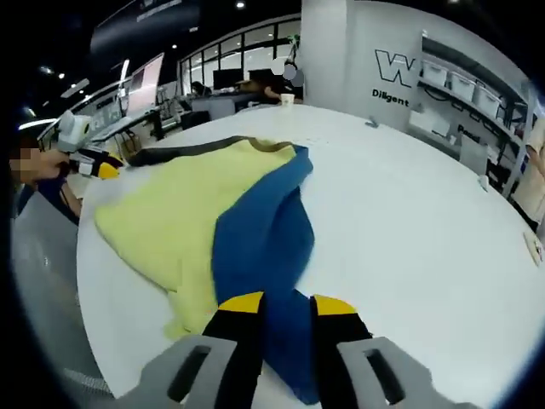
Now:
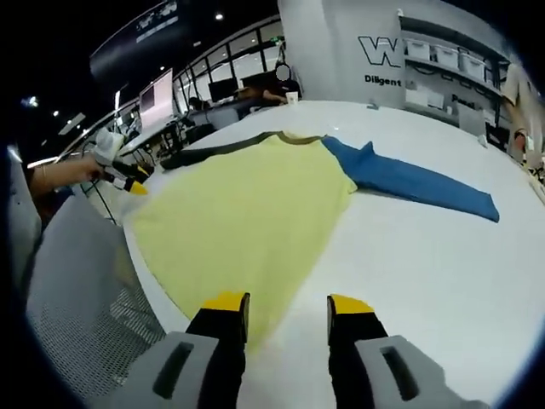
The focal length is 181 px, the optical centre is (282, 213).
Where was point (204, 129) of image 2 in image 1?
[199, 116]
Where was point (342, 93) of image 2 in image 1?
[346, 103]
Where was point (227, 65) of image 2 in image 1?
[239, 54]
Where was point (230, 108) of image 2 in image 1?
[228, 99]
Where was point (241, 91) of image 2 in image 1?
[243, 83]
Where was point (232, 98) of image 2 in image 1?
[232, 89]
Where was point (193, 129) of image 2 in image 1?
[189, 114]
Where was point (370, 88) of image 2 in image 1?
[376, 102]
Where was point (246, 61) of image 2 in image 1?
[259, 54]
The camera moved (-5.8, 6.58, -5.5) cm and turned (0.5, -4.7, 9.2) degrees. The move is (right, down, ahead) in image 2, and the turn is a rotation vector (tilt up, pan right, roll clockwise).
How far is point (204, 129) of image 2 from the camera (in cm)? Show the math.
Match in image 1: (199, 116)
Lens distortion: too large to triangulate
Estimated depth ≈ 226.5 cm
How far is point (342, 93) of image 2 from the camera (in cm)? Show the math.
Match in image 1: (346, 103)
Lens distortion: too large to triangulate
Estimated depth ≈ 213.0 cm
